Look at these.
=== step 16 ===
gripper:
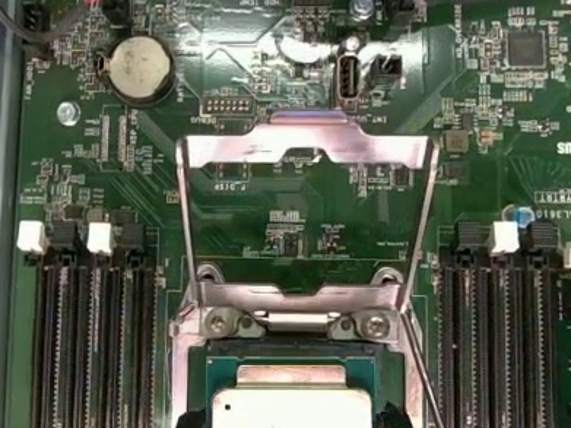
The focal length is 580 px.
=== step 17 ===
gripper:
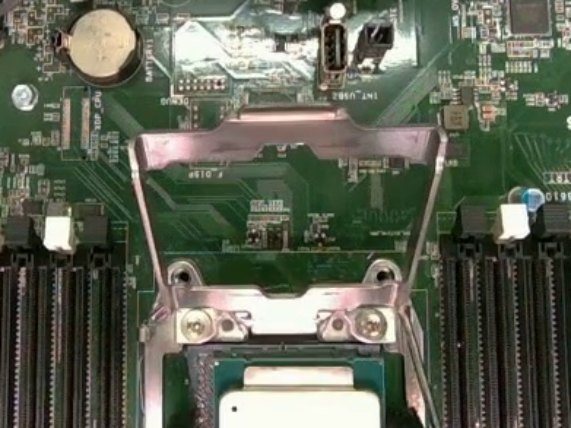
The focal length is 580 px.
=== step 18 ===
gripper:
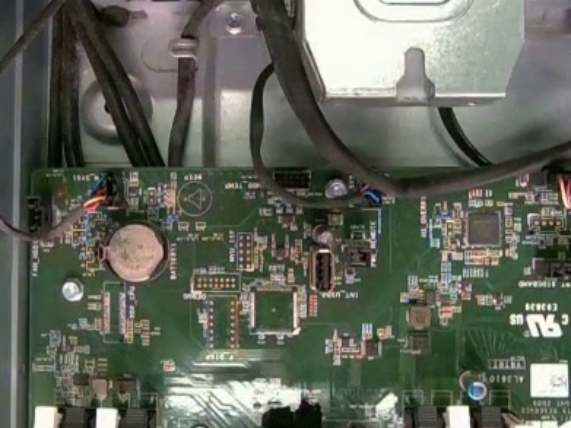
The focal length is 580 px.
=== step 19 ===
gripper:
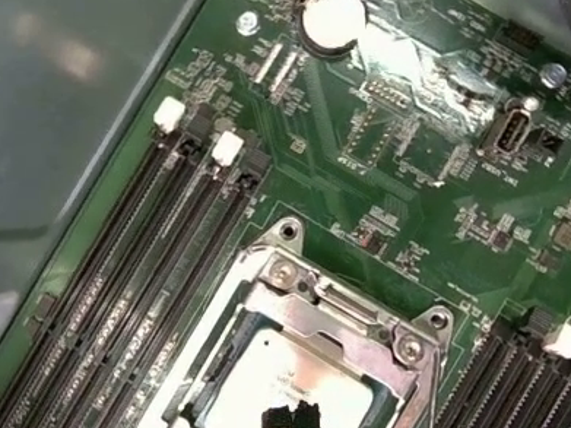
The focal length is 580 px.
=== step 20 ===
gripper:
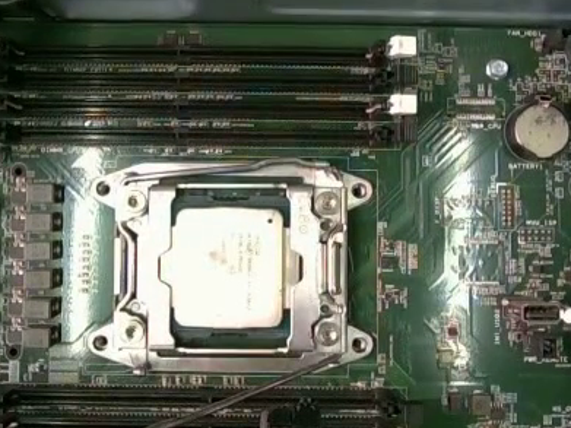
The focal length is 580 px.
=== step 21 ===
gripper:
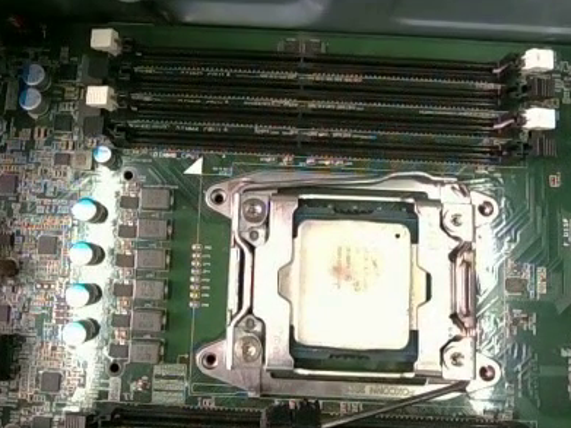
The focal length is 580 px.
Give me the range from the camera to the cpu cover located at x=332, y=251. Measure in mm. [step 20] The cpu cover located at x=332, y=251 sits about 208 mm away.
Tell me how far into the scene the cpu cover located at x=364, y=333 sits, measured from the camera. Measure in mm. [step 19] It's 184 mm away.
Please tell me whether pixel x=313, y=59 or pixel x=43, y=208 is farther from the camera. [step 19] I'd go with pixel x=313, y=59.
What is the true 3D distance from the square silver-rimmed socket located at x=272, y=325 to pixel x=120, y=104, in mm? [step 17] Approximately 75 mm.
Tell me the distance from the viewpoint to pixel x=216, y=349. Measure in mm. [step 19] That's 185 mm.
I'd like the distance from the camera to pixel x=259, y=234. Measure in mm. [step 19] Maybe 189 mm.
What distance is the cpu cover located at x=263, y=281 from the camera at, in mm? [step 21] 195 mm.
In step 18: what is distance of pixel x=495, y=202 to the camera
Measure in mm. 209 mm or so.
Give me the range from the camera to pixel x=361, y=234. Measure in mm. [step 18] 208 mm or so.
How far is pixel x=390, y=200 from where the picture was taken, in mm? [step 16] Around 183 mm.
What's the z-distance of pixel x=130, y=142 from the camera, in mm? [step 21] It's about 198 mm away.
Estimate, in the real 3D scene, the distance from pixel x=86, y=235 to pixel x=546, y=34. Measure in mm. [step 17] That's roughly 139 mm.
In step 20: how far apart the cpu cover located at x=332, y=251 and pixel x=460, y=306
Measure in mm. Somewhere around 53 mm.
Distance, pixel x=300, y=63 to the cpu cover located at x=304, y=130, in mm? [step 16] ~60 mm
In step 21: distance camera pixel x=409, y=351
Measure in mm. Estimated at 197 mm.
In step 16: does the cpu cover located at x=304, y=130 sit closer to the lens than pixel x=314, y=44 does Yes
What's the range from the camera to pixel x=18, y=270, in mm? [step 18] Around 200 mm.
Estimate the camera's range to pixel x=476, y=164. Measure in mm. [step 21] Approximately 210 mm.
